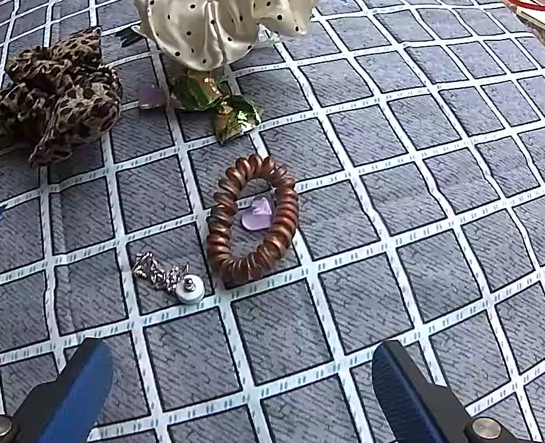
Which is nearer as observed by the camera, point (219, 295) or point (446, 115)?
point (219, 295)

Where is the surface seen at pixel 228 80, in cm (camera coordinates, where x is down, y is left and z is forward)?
(-8.5, 2.5, 23.3)

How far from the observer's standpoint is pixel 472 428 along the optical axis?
0.228 ft

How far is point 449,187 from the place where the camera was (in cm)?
20.5

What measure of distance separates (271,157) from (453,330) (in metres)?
0.117

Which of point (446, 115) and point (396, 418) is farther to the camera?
point (446, 115)

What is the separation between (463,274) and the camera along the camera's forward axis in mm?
181

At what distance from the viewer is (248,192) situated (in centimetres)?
19.9

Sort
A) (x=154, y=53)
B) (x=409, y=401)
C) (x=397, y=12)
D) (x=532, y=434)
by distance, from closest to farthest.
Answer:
(x=409, y=401)
(x=532, y=434)
(x=154, y=53)
(x=397, y=12)

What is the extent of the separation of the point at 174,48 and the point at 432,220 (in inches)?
6.02

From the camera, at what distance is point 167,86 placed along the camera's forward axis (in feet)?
0.757

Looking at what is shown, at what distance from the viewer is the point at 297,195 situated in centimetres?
19.1

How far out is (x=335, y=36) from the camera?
25.7cm

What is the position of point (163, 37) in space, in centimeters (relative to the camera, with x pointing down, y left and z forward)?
(-9.0, 5.1, 18.0)

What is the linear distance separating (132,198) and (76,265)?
0.144ft

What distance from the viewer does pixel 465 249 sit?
0.187 meters

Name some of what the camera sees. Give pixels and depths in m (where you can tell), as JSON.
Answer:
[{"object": "leopard scrunchie", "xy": [57, 94], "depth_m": 0.189}, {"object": "brown spiral hair tie", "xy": [252, 219]}, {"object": "small silver charm", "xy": [169, 276], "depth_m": 0.175}]

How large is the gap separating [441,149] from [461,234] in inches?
2.09
